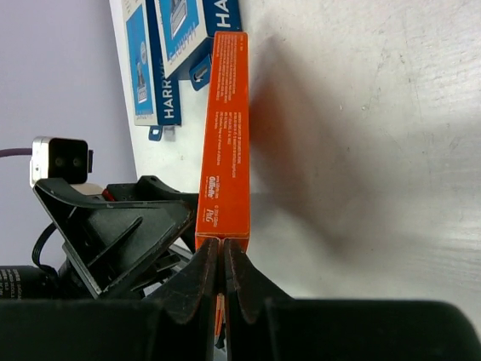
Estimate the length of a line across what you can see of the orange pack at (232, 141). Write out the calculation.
Actual size ≈ 2.4 cm
Edge pixels: (204, 141), (249, 141)
Size in the image = 249 - 204 = 45 px
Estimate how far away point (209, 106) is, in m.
0.20
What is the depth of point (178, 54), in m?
0.33
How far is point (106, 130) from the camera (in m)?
0.73
